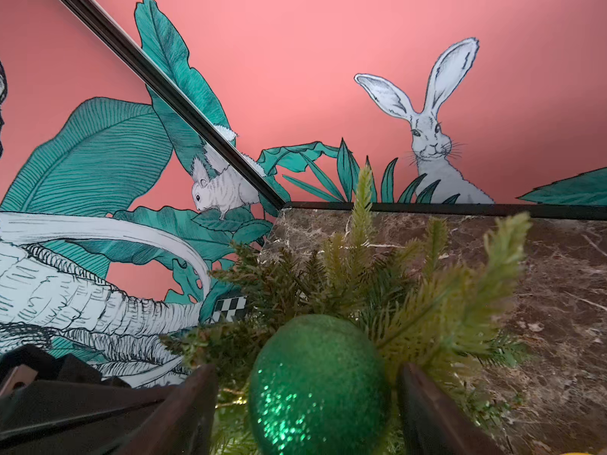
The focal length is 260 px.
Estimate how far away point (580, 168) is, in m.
0.365
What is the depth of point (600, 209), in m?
0.382
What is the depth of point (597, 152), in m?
0.338
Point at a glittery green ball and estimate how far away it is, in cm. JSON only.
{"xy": [320, 387], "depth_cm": 8.6}
